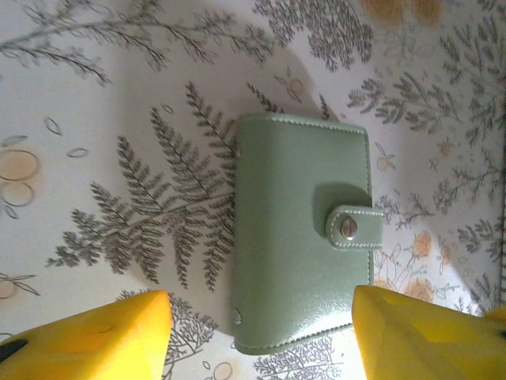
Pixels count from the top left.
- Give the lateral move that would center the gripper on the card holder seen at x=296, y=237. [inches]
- 0.6 inches right.
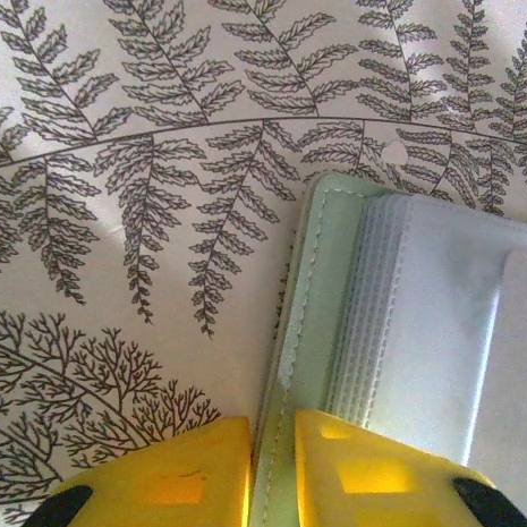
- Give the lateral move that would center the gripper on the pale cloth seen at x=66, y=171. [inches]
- 1.5 inches left.
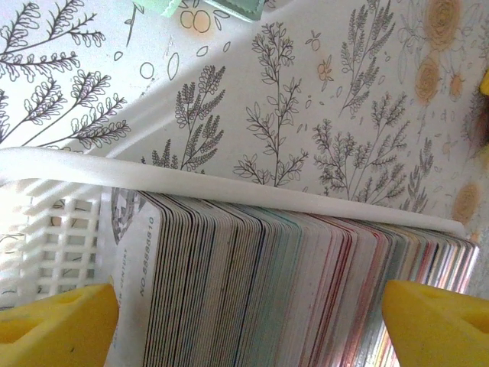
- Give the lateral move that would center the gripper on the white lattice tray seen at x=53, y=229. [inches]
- 3.1 inches left.
